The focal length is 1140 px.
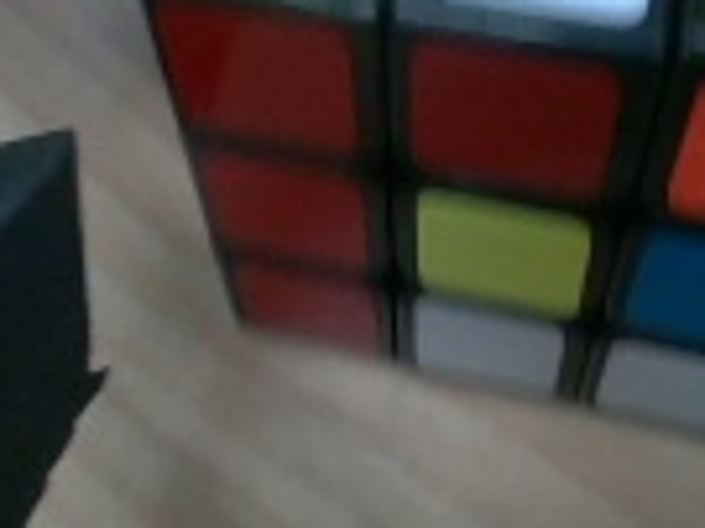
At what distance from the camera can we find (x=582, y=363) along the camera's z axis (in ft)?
0.36

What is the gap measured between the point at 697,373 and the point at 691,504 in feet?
0.06

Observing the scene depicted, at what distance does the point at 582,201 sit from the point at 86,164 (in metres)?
0.08

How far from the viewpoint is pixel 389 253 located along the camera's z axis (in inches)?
3.73

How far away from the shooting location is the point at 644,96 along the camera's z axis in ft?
0.22

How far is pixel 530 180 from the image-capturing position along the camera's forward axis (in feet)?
0.26

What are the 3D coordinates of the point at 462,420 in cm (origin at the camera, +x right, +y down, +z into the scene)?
(1.1, 1.6, 11.9)

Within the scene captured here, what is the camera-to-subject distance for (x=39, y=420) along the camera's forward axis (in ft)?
0.27

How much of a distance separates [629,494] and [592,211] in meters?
0.04

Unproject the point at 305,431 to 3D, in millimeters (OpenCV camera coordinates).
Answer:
(-5, 17, 119)

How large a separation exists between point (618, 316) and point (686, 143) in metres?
0.03

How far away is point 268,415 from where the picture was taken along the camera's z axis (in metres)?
0.12

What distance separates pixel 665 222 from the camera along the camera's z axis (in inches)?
3.06

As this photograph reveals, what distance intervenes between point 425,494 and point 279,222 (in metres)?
0.04

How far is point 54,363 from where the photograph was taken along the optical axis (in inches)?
3.34

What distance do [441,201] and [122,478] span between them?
0.05m

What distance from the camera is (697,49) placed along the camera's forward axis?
2.52 inches

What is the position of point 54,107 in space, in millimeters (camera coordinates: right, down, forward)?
(-37, -20, 143)
